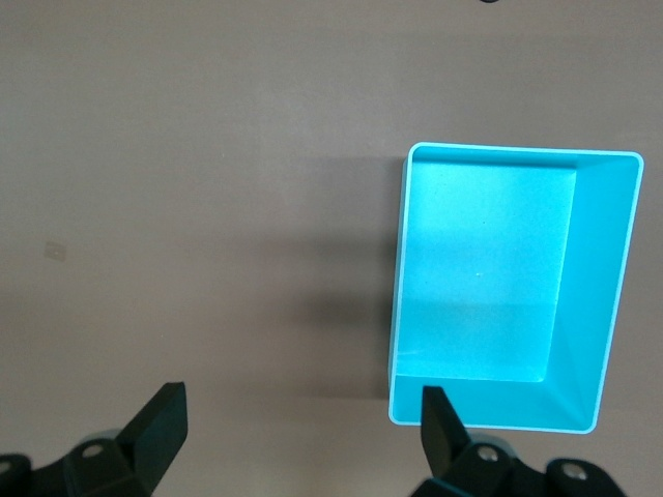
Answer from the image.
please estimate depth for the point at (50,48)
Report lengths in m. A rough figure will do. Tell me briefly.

The estimated depth of the point at (50,48) from the camera is 0.50 metres.

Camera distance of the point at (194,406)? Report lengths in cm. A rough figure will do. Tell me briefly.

The point at (194,406) is at a depth of 58 centimetres.

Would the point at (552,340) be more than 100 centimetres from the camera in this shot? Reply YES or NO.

NO

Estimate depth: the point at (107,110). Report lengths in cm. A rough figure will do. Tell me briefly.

From the lens, the point at (107,110) is about 51 centimetres away.

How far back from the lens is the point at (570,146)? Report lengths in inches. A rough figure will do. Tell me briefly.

The distance between the lens and the point at (570,146) is 20 inches.

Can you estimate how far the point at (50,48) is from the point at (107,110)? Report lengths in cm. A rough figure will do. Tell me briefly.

Straight-line distance, the point at (107,110) to the point at (50,48): 10 centimetres.

